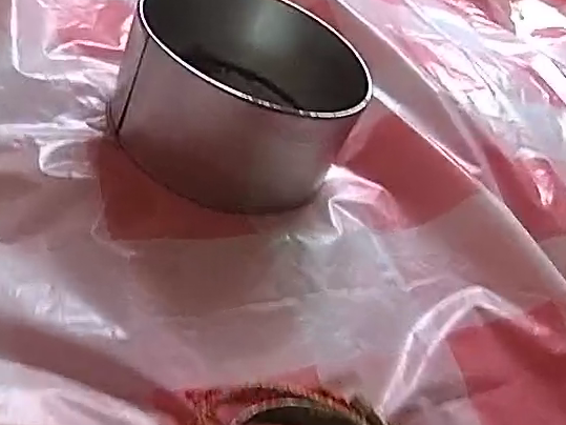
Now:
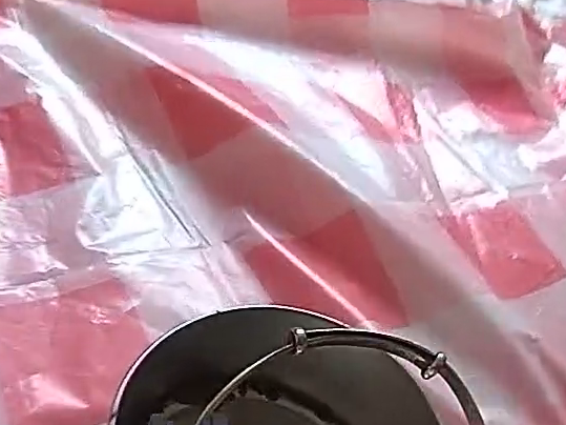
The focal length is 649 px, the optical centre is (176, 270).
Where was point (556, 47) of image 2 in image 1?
out of view
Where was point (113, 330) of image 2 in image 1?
hidden
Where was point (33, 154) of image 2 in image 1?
out of view
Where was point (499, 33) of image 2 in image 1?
out of view
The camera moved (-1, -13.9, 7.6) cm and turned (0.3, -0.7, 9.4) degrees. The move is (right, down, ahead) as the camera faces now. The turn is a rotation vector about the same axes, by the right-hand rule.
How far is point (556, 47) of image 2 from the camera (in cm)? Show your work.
In image 1: out of view, so can't triangulate
Estimated depth ≈ 46.3 cm
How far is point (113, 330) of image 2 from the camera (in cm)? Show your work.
In image 1: hidden, so can't triangulate
Estimated depth ≈ 23.1 cm
